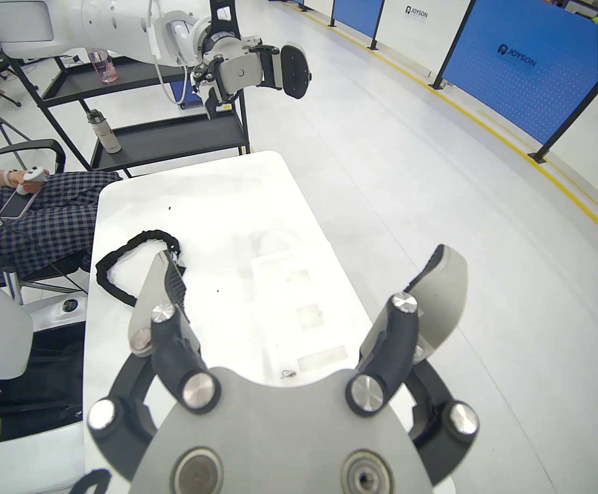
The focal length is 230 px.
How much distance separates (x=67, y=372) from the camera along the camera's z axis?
0.65 meters

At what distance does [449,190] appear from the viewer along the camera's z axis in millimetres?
1625

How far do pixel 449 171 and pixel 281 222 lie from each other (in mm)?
1792

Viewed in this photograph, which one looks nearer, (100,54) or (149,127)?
(100,54)

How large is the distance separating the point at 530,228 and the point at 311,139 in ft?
5.86

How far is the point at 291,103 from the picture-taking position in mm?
2262

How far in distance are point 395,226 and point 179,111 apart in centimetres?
229.9

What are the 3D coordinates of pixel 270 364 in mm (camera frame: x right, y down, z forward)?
(-42, 257, 443)

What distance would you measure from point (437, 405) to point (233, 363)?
1.481 feet

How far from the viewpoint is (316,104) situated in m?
2.27

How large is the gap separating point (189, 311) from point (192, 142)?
0.98m

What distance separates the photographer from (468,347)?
101.3cm

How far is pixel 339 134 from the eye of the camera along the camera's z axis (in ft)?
6.49

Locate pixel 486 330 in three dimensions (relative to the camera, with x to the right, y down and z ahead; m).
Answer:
(0.994, 0.476, 1.058)

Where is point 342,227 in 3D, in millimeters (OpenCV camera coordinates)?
(322, -60, 1409)

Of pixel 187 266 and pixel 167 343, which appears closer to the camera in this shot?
pixel 167 343

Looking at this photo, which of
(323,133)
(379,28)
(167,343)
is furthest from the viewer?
(379,28)

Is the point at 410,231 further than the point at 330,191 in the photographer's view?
No

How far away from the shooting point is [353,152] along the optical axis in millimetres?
1843

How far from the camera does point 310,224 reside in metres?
0.64

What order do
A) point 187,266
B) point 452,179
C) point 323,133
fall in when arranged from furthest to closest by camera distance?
point 323,133 > point 452,179 > point 187,266

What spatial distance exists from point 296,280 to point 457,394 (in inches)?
39.59

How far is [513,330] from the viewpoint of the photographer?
1.05m
